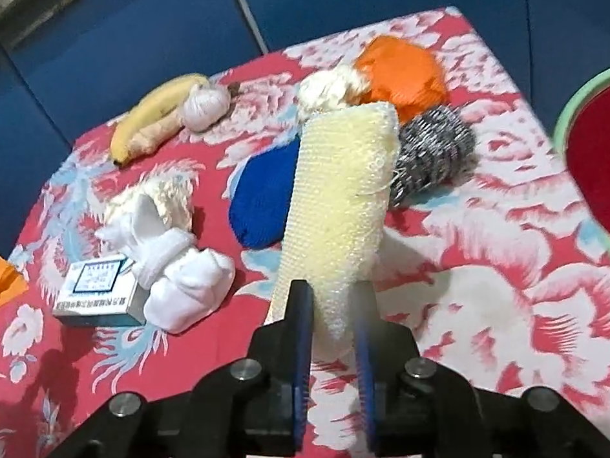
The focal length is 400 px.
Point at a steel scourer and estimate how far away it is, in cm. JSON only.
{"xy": [432, 153], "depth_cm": 21.0}
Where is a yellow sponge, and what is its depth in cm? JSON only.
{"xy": [341, 207], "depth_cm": 12.1}
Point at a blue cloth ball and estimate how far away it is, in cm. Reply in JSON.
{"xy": [264, 195], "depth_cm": 24.1}
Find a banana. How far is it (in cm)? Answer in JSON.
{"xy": [154, 114], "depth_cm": 41.2}
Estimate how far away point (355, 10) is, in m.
0.558
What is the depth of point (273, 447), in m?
0.064
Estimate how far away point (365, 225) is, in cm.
11.8
